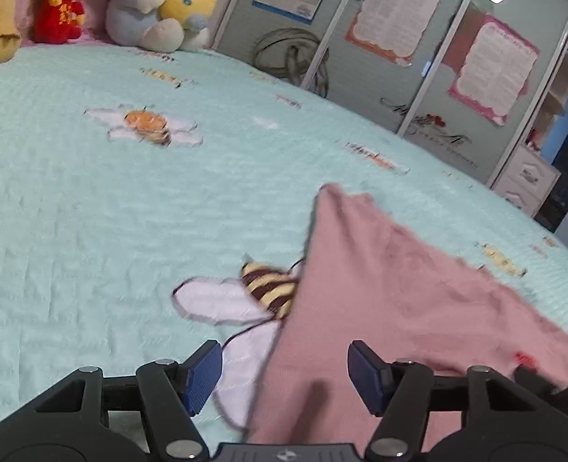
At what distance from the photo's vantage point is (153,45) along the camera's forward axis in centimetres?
94.0

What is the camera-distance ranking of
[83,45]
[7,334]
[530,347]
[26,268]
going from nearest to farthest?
[7,334]
[26,268]
[530,347]
[83,45]

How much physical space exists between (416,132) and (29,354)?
2.307m

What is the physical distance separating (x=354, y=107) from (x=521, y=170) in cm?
122.0

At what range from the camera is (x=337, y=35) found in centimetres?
198.9

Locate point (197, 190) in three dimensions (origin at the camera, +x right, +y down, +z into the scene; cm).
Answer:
(-7.6, -3.7, 30.2)

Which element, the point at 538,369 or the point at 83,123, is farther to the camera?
the point at 83,123

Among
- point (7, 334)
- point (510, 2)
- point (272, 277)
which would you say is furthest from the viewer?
point (510, 2)

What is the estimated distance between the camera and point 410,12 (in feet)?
5.895

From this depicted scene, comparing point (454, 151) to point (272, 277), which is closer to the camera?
point (272, 277)

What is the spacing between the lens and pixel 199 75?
0.790 meters

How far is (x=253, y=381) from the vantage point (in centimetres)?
16.1

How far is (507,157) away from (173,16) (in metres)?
2.108

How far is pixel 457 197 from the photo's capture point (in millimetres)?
778

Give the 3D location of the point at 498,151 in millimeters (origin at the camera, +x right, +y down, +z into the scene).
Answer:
(1413, -557, 1950)

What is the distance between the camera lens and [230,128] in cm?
49.1

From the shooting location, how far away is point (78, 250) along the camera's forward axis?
184 millimetres

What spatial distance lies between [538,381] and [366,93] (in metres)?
2.209

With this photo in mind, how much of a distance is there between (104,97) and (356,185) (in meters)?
0.388

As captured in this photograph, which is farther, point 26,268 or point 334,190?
point 334,190

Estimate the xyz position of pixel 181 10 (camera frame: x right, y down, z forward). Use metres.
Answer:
(-0.331, -0.726, 0.934)

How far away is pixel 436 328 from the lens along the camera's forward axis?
251 mm

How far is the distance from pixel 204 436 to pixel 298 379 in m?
0.059
